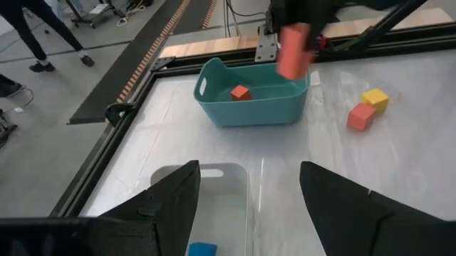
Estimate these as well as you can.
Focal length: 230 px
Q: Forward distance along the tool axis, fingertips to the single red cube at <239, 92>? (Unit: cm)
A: The single red cube at <239, 92> is 36.1 cm ahead.
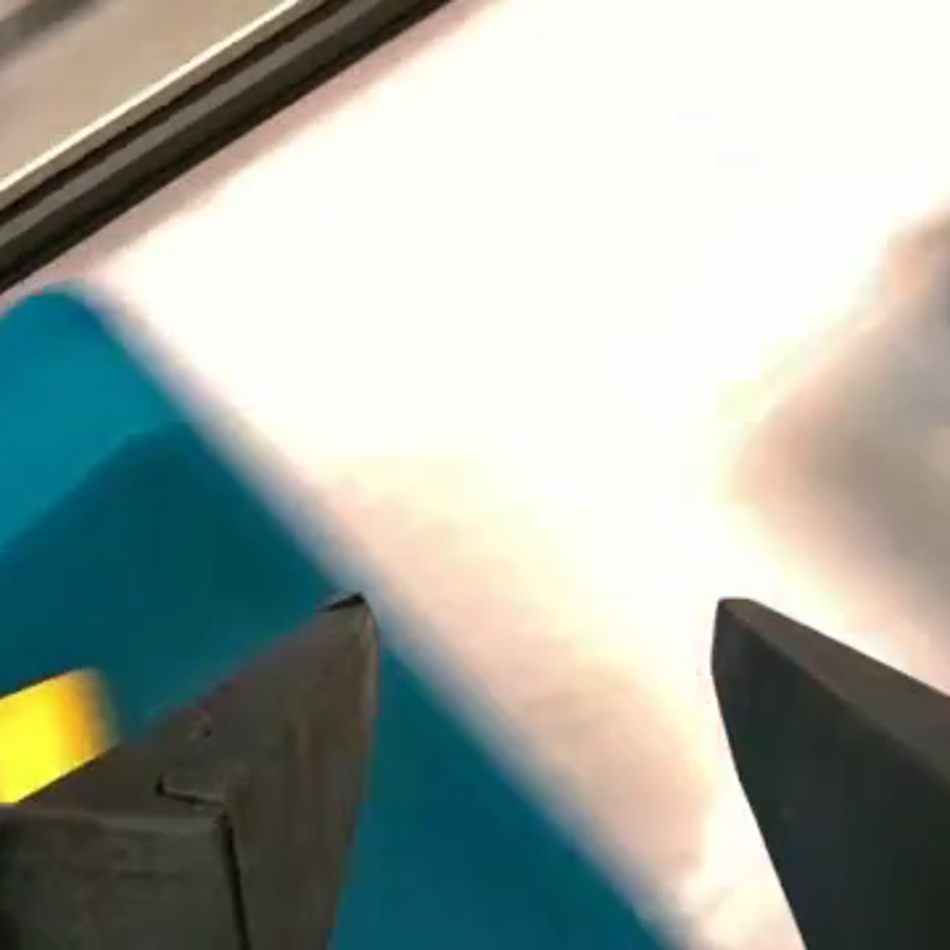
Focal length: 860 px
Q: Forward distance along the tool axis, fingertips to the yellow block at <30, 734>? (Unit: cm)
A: The yellow block at <30, 734> is 10.8 cm ahead.
